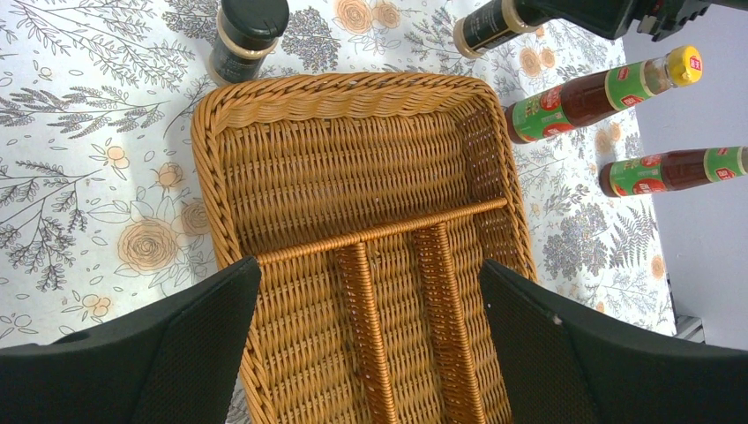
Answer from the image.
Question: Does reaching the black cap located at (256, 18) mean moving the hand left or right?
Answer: Left

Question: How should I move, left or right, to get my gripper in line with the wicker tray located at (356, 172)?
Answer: Left

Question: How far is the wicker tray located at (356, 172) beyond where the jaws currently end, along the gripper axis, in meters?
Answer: 0.183 meters

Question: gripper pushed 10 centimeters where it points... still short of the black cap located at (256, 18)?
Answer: Yes

